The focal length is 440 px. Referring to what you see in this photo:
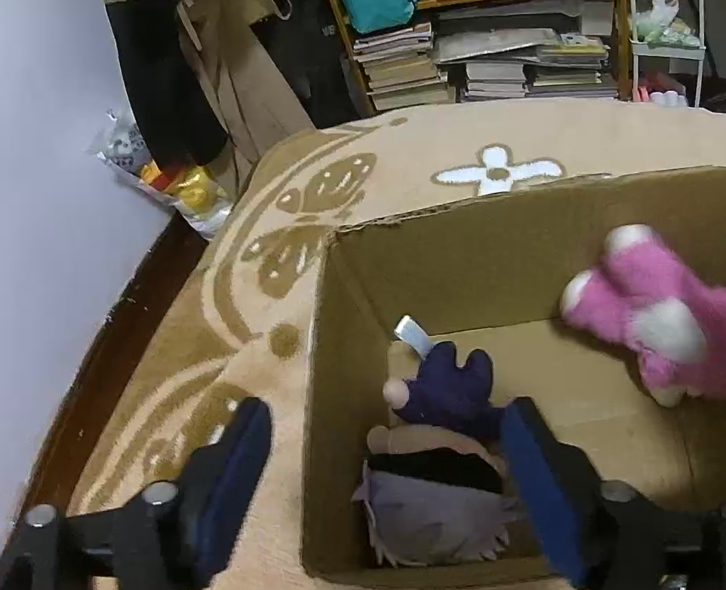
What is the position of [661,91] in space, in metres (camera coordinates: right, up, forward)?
(0.788, 0.545, 0.872)

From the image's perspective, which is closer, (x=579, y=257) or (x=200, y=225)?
(x=579, y=257)

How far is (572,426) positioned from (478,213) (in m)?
0.13

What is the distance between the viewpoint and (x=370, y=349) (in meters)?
0.21

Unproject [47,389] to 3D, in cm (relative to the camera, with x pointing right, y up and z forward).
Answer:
(-77.7, -23.0, 85.0)

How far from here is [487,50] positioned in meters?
0.90

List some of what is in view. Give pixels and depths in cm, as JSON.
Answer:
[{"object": "tan patterned rug", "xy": [641, 133], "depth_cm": 35.1}]

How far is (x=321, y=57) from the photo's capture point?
1.01 metres

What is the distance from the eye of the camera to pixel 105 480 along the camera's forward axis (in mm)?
295

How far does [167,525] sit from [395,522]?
0.334 feet

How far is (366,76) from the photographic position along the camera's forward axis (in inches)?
39.49

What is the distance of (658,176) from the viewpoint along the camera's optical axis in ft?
0.51

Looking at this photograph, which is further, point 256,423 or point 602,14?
point 602,14

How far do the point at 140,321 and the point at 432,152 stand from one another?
1.00 m

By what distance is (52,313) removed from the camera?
86.9 cm

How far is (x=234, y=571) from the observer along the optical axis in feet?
0.71

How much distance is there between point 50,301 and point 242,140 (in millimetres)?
628

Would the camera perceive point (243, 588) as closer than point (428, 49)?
Yes
